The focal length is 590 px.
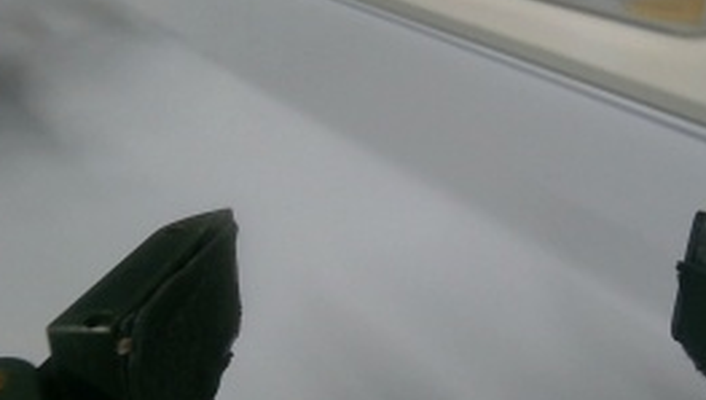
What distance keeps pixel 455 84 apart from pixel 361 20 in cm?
8.6

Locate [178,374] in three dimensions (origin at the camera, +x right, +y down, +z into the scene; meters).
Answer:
(-0.022, 0.022, 0.074)

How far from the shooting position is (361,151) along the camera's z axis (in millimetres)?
253

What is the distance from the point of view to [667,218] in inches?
7.69

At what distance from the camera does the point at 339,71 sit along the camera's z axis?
30.0 cm

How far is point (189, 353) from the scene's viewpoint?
0.077 m

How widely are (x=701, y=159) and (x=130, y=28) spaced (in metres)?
0.332

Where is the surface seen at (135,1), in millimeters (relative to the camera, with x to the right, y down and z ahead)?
(-144, -133, 407)

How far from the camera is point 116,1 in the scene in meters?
0.412

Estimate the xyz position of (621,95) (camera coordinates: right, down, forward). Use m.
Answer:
(0.114, -0.044, 0.240)

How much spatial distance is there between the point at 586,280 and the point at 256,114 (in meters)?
0.173

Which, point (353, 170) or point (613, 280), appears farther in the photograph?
point (353, 170)

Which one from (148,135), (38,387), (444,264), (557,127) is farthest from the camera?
(148,135)

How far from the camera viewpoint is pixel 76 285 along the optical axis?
9.05 inches

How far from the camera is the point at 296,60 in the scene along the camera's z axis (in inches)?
12.40

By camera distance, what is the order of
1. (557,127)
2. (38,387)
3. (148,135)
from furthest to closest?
(148,135)
(557,127)
(38,387)

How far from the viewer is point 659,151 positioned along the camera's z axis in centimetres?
21.8

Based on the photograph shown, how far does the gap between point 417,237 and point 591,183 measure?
6.9 cm

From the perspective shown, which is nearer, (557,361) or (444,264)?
(557,361)

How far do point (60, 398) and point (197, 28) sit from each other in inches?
12.94

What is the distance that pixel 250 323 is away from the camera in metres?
0.201

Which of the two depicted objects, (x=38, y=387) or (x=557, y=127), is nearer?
(x=38, y=387)
